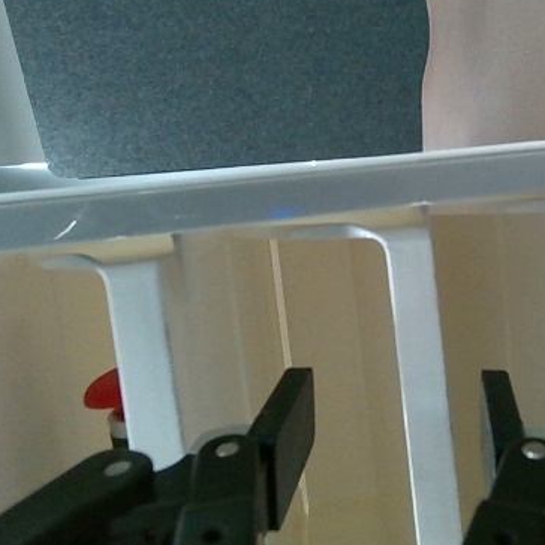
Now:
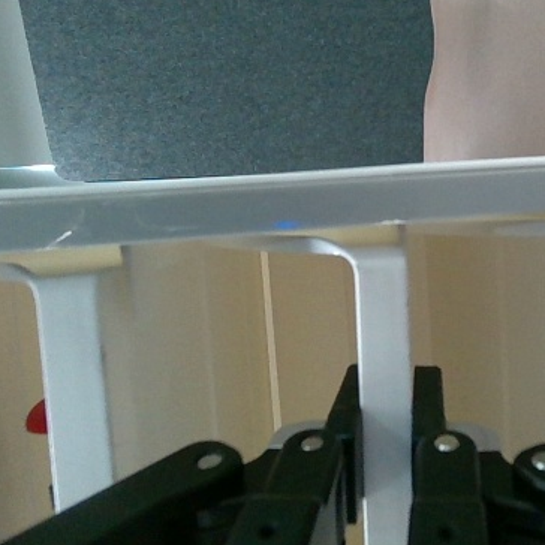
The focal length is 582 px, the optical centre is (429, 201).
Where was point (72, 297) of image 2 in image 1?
[138, 282]
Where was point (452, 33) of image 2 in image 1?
[448, 21]
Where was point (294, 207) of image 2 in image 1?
[330, 193]
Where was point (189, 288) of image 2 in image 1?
[221, 273]
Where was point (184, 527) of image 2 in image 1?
on the gripper
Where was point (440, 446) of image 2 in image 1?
on the gripper
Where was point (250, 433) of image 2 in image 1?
hidden
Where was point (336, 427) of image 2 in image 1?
on the gripper
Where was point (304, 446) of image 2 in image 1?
on the gripper
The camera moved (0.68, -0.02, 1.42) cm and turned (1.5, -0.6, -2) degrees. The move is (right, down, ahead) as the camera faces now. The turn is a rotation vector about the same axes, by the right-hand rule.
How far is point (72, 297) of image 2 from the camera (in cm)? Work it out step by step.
Match in image 1: (138, 282)
Lens distortion: small
With the camera's turn undone = (138, 282) rotated by (-1.5, 0.6, 2) degrees = (142, 287)
Disparity in x = 142 - 72 = 70 px
Pixels from centre = 142 - 429 = -287 px
Depth = (focal length × move right - pixels from centre × move ahead) / disparity = (582 × 0.68 - (-287) × 1.42) / 70 = (395.76 - (-407.54)) / 70 = 803.3 / 70 = 11.5 cm
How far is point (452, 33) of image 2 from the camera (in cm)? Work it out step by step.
Match in image 1: (448, 21)
Lens distortion: small
With the camera's turn undone = (448, 21) rotated by (-1.5, 0.6, 2) degrees = (460, 38)
Disparity in x = 460 - 452 = 8 px, too small to triangulate
Depth ≈ 44.0 cm
